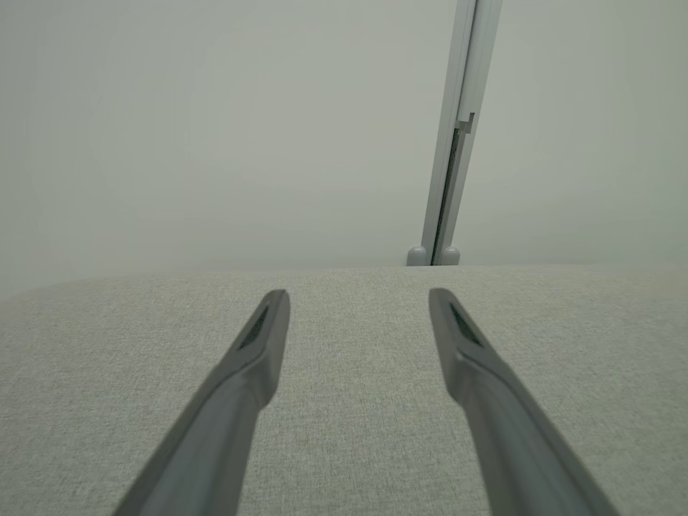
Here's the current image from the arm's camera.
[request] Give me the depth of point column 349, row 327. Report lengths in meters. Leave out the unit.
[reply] 0.298
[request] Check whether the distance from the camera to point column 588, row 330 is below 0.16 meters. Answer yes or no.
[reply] no
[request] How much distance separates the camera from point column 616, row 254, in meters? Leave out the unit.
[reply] 0.780
